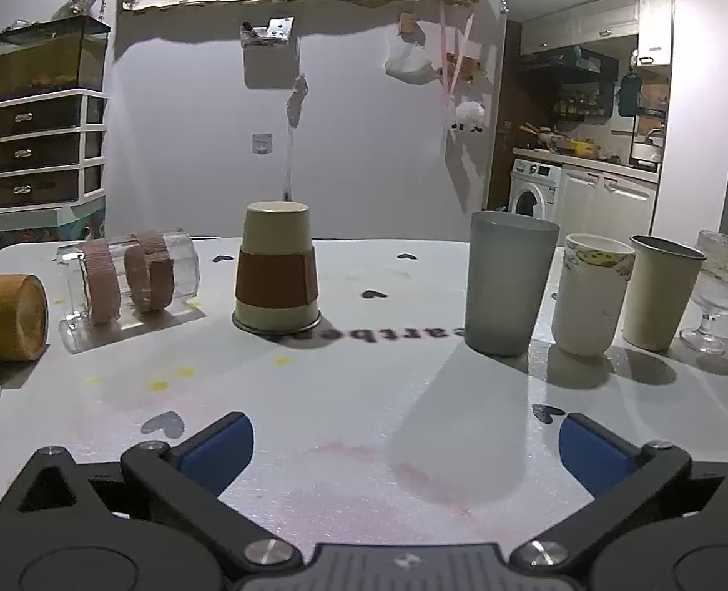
Q: Where along the depth axis is the surface at (564, 393), counting from the camera?
A: I'd say 31.4 cm.
Q: How much extra distance from the camera does the surface at (421, 288) have compared with the surface at (155, 345)?
A: Looks like 16.6 cm.
Q: Give me the range from the camera to the surface at (725, 138).
A: The depth is 133.1 cm.
Q: How far does the camera sit from the surface at (220, 173)?
A: It's roughly 119.9 cm from the lens.
Q: How far is the surface at (700, 90) from where the picture was taken?
A: Maybe 142.6 cm.
